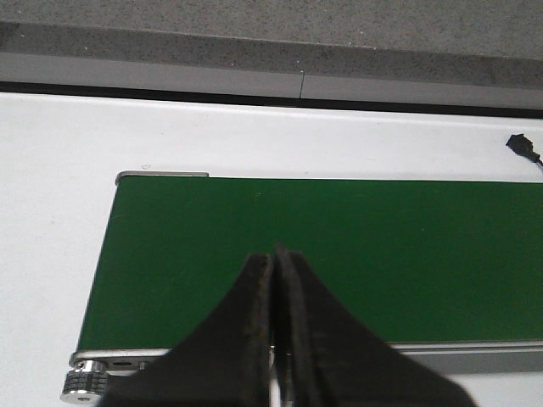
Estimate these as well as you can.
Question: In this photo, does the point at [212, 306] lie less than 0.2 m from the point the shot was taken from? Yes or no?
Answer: no

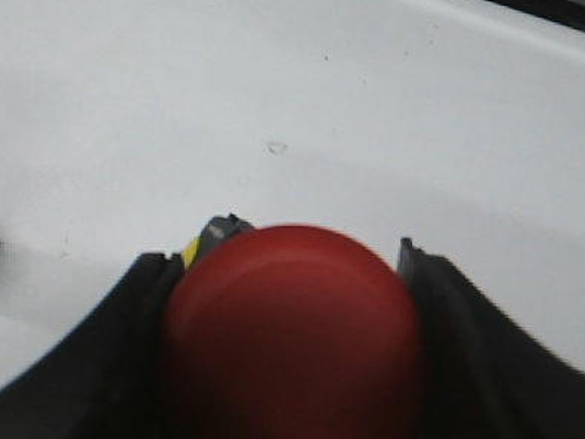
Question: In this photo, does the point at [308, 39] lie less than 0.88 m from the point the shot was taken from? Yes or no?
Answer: yes

